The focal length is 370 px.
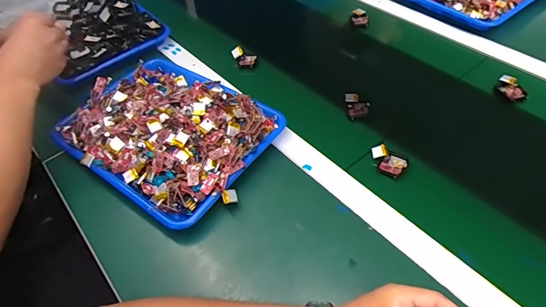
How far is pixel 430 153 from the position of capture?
78.4 centimetres

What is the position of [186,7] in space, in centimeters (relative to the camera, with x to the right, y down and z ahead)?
(-36.5, -61.7, 156.1)

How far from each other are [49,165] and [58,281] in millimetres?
281

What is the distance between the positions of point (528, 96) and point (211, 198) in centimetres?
52.8

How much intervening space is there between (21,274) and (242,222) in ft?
1.650

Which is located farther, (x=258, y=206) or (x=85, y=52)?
(x=85, y=52)

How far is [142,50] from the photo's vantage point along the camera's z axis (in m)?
0.745

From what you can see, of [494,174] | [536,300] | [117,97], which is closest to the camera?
[536,300]

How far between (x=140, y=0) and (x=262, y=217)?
1114mm

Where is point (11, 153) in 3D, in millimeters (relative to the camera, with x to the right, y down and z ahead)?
(-366, 0, 519)

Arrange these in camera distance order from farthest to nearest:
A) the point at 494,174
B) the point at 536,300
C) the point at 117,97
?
the point at 494,174 > the point at 117,97 > the point at 536,300

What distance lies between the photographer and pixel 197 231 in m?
0.505

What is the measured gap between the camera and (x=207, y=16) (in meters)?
1.645

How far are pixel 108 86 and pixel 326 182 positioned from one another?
1.383ft

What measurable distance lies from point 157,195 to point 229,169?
104 millimetres

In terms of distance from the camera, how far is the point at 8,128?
50.7 centimetres

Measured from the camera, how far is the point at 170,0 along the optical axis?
4.791ft

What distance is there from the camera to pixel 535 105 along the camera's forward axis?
0.602 m

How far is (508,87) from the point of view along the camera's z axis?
61.8 centimetres

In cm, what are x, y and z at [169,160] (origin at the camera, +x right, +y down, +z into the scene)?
(-14.8, 1.0, 53.2)

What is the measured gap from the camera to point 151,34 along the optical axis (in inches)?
29.45

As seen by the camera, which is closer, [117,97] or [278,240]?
[278,240]
